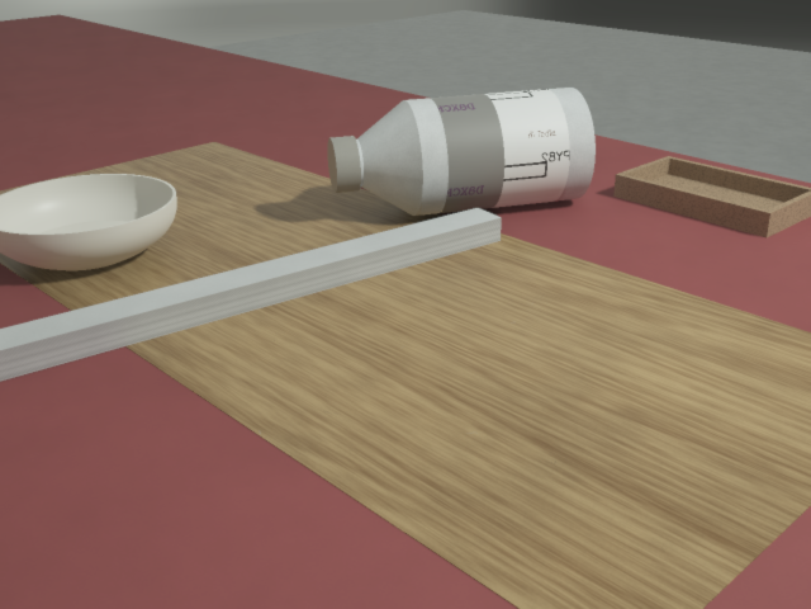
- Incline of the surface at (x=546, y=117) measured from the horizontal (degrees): 44
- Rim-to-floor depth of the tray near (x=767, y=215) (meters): 0.010
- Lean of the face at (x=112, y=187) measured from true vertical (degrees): 11
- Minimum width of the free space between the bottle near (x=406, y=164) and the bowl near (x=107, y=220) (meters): 0.084
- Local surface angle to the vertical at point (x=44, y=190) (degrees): 6
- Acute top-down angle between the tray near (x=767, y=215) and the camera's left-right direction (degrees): 48
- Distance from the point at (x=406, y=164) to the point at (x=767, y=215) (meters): 0.189
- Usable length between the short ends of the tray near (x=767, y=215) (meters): 0.091
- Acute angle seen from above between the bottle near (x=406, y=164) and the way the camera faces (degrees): 77
